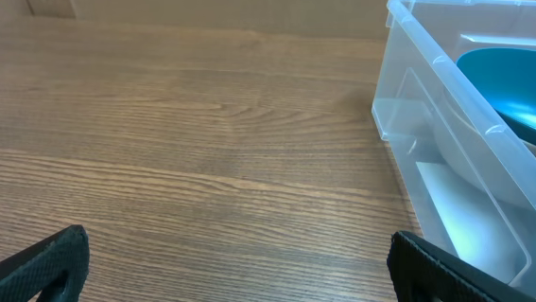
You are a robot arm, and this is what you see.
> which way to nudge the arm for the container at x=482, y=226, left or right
right
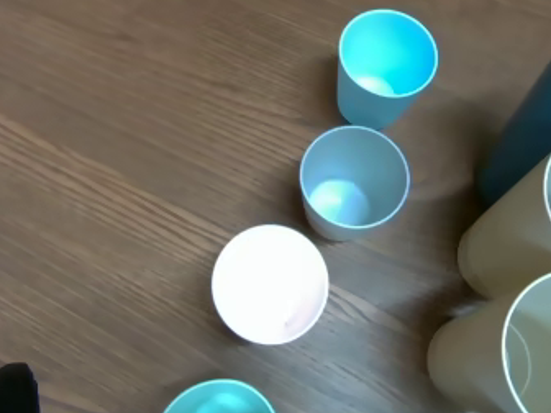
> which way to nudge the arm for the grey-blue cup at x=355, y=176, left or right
right
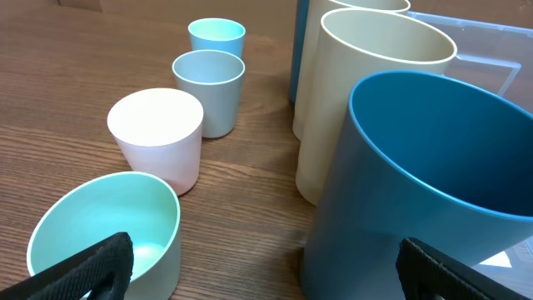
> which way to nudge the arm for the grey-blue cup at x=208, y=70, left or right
left
